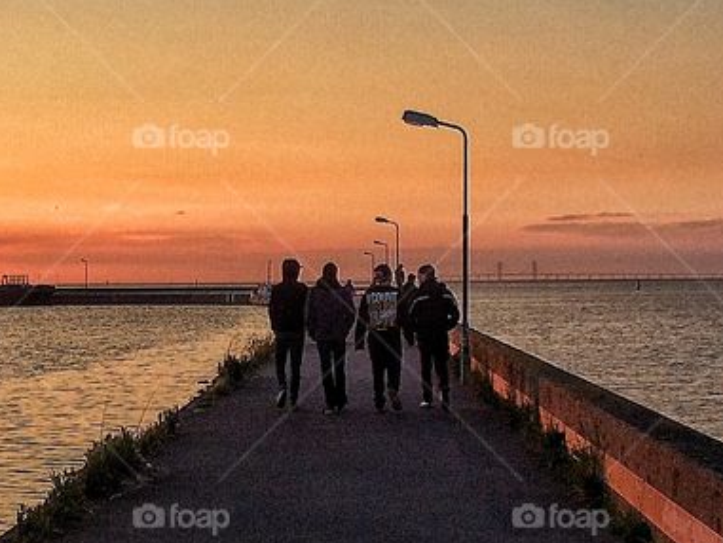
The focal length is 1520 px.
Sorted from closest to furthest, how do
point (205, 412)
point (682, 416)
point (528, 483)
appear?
point (528, 483) < point (205, 412) < point (682, 416)

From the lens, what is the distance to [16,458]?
22.4 m

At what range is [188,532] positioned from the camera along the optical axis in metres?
11.4

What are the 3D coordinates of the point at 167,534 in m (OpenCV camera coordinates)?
(-1.44, 1.96, 11.38)

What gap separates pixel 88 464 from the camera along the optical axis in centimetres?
1393

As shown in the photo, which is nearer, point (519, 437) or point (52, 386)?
point (519, 437)

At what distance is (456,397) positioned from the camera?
24.5m

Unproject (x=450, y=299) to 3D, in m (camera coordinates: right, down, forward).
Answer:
(1.15, 0.36, 20.48)

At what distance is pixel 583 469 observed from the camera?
13190 mm

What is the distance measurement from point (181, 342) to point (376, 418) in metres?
54.1

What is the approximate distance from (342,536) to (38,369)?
41949 mm

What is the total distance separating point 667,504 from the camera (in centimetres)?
1089

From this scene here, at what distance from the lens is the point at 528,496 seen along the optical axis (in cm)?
1346

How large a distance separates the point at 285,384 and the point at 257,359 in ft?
46.7

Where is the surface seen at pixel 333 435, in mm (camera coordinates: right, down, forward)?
(-360, 1960, 18491)

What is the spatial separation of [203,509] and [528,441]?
5562mm

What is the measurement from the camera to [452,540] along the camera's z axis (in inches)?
438

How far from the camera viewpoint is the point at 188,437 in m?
18.5

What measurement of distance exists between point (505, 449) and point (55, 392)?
23.5m

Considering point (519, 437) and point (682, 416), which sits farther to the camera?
point (682, 416)

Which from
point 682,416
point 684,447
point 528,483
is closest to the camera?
point 684,447

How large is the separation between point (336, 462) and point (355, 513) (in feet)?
11.2

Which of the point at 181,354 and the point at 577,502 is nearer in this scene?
the point at 577,502
